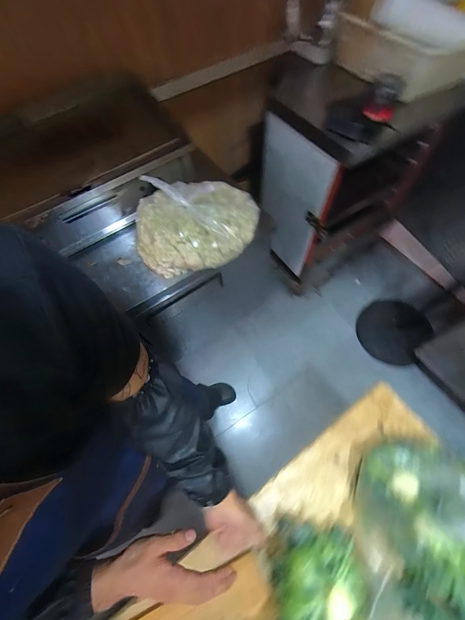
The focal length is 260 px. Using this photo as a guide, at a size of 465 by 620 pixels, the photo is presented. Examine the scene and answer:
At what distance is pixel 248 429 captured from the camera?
136.7 centimetres

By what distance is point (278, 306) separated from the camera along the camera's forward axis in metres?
1.731

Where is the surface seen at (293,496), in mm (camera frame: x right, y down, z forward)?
(145, 443, 618)

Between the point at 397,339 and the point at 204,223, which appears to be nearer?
the point at 204,223

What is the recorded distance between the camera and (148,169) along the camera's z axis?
834 mm

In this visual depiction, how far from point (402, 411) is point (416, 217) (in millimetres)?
1171

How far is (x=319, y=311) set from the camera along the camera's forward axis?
174.8cm

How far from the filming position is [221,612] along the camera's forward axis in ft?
1.748

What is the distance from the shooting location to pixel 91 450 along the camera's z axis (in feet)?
1.134

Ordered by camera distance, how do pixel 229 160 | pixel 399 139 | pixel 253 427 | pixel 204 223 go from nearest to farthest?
pixel 204 223
pixel 399 139
pixel 253 427
pixel 229 160

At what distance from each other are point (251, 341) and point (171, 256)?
87.4 cm

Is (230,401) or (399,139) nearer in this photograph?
(399,139)

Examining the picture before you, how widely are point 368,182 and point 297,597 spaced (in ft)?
4.424

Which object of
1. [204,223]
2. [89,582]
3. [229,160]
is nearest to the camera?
[89,582]

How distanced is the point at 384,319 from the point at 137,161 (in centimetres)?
157.3

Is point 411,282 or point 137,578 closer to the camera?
point 137,578

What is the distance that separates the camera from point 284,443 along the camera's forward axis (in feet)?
4.222

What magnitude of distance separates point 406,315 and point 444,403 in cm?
50.1

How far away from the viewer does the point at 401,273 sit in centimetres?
156.8

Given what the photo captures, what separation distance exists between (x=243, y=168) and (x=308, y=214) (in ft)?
1.826

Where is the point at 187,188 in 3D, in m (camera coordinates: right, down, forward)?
(-0.127, -0.346, 0.743)

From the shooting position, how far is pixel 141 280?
0.847m

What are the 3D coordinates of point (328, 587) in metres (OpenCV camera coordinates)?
(0.174, 0.501, 0.470)
